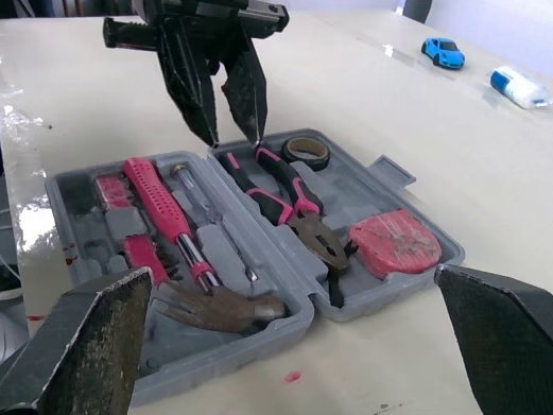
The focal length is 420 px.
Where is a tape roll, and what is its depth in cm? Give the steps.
Pixel: (306, 150)
Edges: (284, 144), (329, 159)
Span in the image = √((329 - 284)² + (159 - 144)²) = 47 px
Physical span ≈ 4.2 cm
Distance = focal length × physical span / span in the image = 420 × 4.2 / 47 = 37.5 cm
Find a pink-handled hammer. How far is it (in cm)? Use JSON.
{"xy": [167, 221], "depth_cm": 28.2}
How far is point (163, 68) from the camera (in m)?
0.230
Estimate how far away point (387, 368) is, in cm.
22.8
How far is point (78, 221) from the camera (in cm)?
28.7
